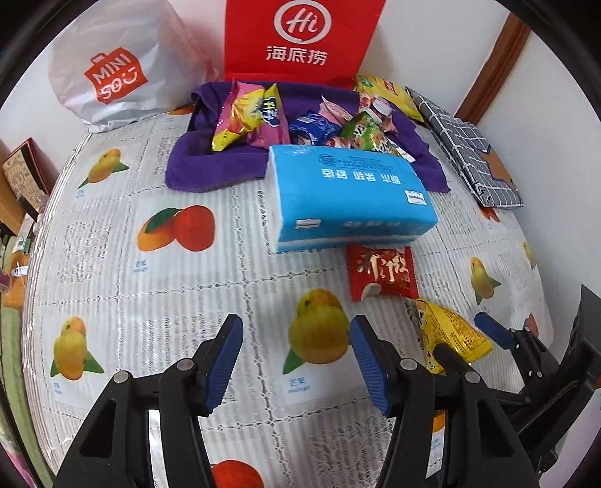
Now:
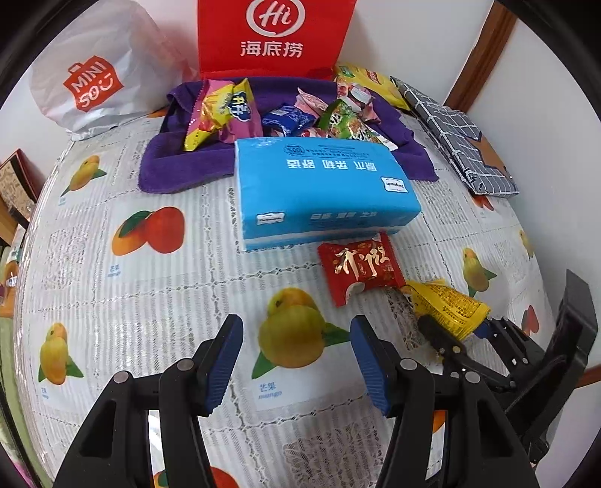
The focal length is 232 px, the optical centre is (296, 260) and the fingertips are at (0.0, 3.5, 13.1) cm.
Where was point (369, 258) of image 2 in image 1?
[390, 264]
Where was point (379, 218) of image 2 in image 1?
[401, 228]
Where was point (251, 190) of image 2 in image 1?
[291, 196]
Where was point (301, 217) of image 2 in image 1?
[335, 224]
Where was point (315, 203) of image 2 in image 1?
[348, 212]
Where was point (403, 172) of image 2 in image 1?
[422, 185]
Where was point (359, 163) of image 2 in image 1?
[385, 176]
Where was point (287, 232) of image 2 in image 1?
[319, 236]
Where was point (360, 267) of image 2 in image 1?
[380, 270]
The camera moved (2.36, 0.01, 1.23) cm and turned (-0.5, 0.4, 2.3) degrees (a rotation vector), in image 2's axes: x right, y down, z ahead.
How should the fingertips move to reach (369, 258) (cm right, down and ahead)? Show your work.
Match in image 1: (390, 264)
Lens distortion: too large to triangulate
Depth by eye ≈ 18.7 cm
Right of the camera ≈ 6.2 cm
Down from the camera ≈ -0.2 cm
Offset = (right, down, depth) - fingertips = (6.2, -0.2, 18.7) - (0.0, 3.5, 13.1) = (6.2, -3.7, 5.6) cm
Between the fingers? no
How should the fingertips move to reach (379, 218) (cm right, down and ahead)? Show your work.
Match in image 1: (401, 228)
Lens distortion: too large to triangulate
Depth by eye ≈ 18.4 cm
Right of the camera ≈ 7.0 cm
Down from the camera ≈ -3.6 cm
Offset = (right, down, depth) - fingertips = (7.0, -3.6, 18.4) - (0.0, 3.5, 13.1) = (7.0, -7.1, 5.3) cm
Between the fingers? no
